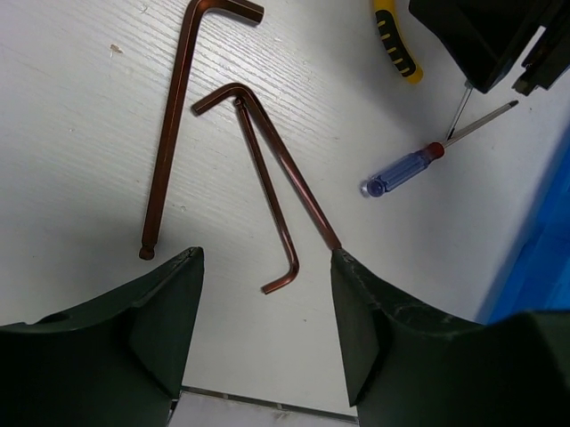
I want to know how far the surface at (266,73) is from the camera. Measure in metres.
0.238 m.
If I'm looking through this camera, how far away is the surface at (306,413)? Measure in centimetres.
32.5 cm.
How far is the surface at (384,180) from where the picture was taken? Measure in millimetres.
277 mm.
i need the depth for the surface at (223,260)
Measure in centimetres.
26.2 cm.
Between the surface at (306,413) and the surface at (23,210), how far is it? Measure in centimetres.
28.6 cm.
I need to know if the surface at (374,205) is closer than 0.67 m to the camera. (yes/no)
Yes.
